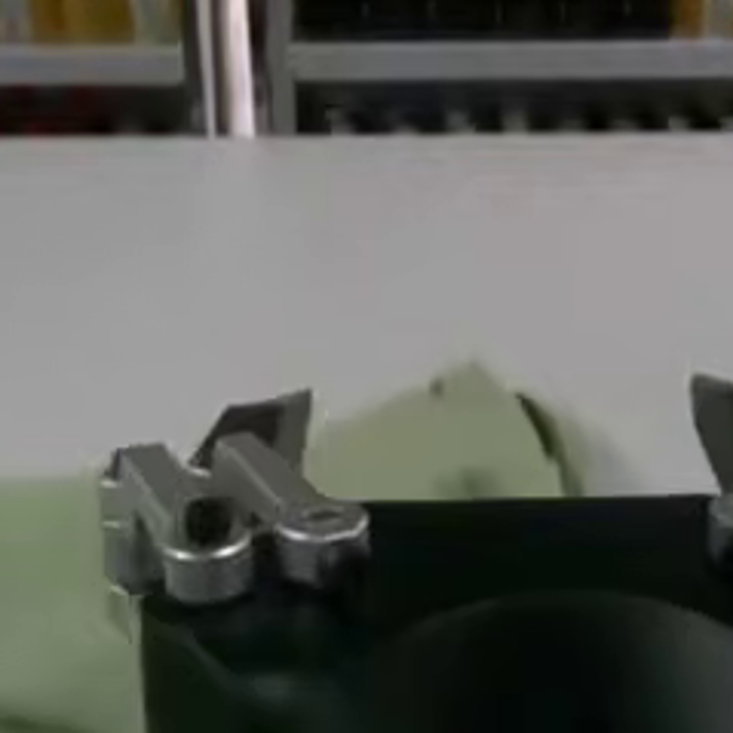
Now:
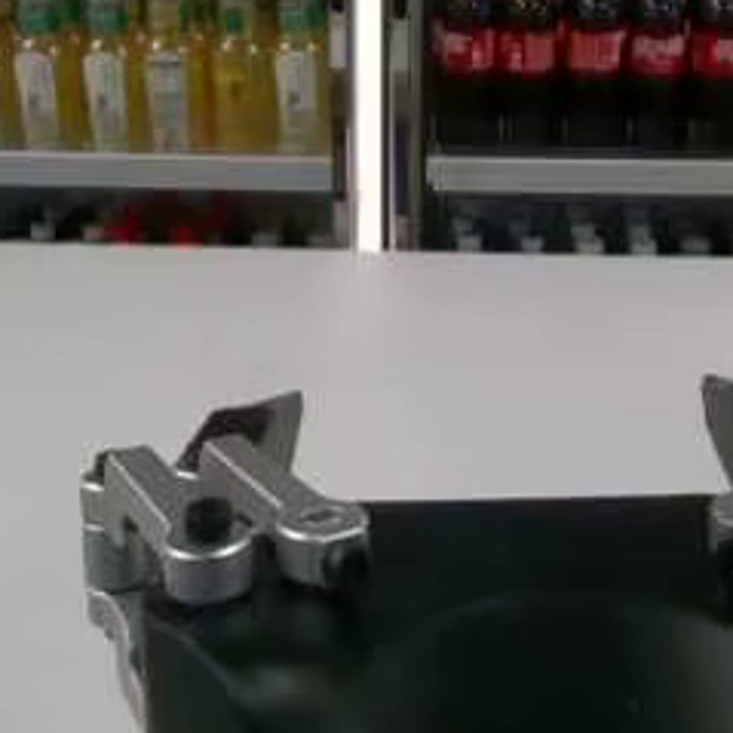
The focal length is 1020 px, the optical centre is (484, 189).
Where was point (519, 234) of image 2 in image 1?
[392, 121]
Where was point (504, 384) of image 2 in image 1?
[339, 275]
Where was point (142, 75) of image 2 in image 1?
out of view
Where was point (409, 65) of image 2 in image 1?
out of view
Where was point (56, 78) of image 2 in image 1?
out of view
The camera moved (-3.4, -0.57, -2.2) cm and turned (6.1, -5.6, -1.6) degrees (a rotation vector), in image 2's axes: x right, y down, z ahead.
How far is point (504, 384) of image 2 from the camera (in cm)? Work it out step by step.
Match in image 1: (339, 275)
Lens distortion: small
Without the rotation = (339, 275) rotated by (-6.1, 5.6, 1.6) degrees = (434, 382)
Parallax in x = 434 − 504 = -70 px
Pixels from centre = 434 − 484 = -50 px
Depth = (focal length × move right − pixels from centre × move ahead) ÷ parallax = (1020 × (-3.4) − (-50) × (-2.2)) ÷ (-70) = (-3468 − 110) ÷ (-70) = -3578 ÷ (-70) = 51.1 cm
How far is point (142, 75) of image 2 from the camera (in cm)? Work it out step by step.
Match in image 1: out of view, so can't triangulate
Depth by eye ≈ 113.1 cm
